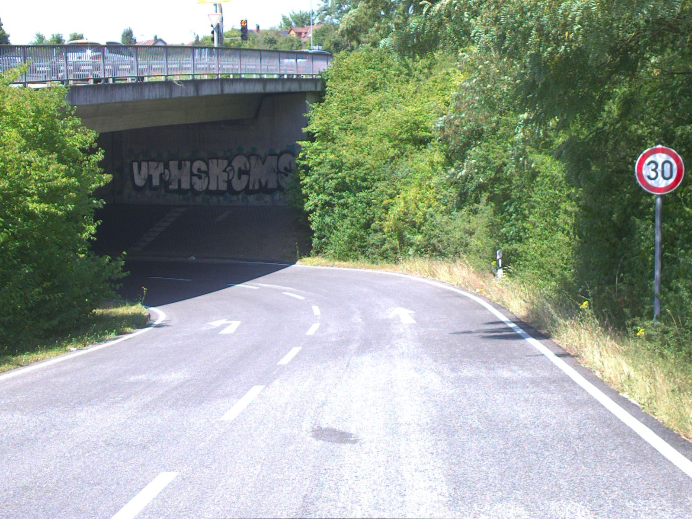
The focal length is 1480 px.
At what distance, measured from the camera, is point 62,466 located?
10403 mm

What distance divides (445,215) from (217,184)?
63.6 ft

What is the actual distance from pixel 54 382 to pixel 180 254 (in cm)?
4006

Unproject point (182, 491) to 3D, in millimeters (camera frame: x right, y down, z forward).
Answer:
(-1019, 1432, 9217)

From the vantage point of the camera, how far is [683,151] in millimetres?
18488

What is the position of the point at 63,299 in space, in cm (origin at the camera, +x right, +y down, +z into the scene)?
(-539, 75, 2823)

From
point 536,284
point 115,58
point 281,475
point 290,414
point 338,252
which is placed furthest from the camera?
point 338,252

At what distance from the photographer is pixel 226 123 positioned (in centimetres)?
6197

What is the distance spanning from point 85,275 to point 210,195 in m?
34.4

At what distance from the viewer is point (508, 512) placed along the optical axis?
8.27 metres

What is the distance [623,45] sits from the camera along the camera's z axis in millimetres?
18049

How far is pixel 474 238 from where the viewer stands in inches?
1645

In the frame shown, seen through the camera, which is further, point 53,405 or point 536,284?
point 536,284

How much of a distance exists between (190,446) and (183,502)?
250 centimetres

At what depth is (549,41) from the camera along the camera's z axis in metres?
18.1

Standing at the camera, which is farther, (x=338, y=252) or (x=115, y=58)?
(x=338, y=252)

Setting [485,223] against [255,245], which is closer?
[485,223]

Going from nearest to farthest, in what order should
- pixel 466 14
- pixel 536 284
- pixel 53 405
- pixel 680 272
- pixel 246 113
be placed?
pixel 53 405 < pixel 466 14 < pixel 680 272 < pixel 536 284 < pixel 246 113

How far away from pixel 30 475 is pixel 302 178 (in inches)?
1730

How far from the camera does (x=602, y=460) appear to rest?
1009 centimetres

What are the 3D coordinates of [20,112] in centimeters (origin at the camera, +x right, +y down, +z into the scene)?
(-567, -254, 2568)

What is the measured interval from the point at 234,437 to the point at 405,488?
2970mm

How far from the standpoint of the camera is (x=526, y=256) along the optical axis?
33.5m
